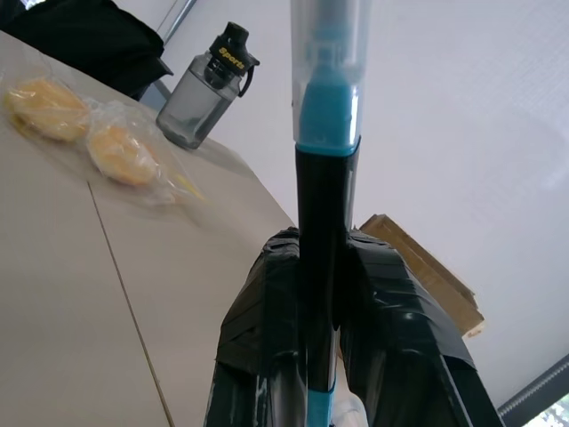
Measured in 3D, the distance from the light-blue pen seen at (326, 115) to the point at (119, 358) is 8 inches.
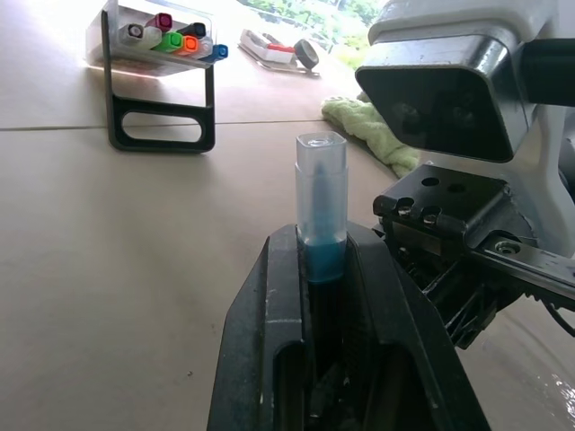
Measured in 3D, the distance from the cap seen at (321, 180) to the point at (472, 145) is 2 inches.
